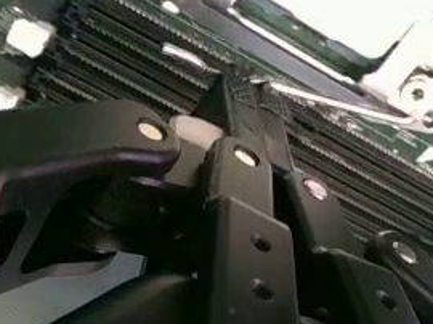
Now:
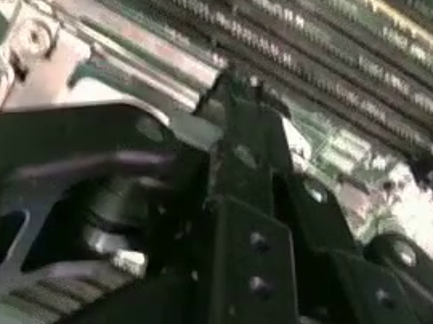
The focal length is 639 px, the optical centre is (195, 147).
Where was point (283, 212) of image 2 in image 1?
on the gripper
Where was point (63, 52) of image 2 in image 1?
out of view
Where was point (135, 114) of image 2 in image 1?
on the gripper
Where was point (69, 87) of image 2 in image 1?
out of view
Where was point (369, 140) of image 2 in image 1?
out of view
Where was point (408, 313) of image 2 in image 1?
on the gripper
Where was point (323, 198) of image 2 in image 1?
on the gripper
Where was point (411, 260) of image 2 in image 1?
on the gripper
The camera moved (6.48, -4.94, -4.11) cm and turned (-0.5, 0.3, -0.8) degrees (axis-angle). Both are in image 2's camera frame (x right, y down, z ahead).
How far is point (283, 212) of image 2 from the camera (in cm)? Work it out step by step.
In image 1: it moves with the camera, so can't triangulate
Depth ≈ 11.7 cm
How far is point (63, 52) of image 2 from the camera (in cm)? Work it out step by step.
In image 1: out of view, so can't triangulate
Depth ≈ 17.0 cm
